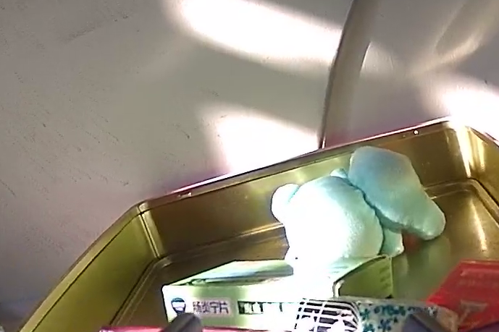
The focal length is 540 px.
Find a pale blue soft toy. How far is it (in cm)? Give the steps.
Location: (358, 211)
Endpoints: (288, 242), (419, 182)
Span in pixels = √((419 - 288)² + (242 - 182)²) = 144 px
Real span ≈ 10.2 cm
Distance from the camera = focal length × real span / span in pixels = 540 × 10.2 / 144 = 38.2 cm
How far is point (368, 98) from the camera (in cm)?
46.9
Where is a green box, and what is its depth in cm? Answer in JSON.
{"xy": [261, 296], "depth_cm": 29.1}
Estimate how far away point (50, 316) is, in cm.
30.6
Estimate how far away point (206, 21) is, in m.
0.44
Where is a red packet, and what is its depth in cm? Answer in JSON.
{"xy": [486, 293], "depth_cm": 26.3}
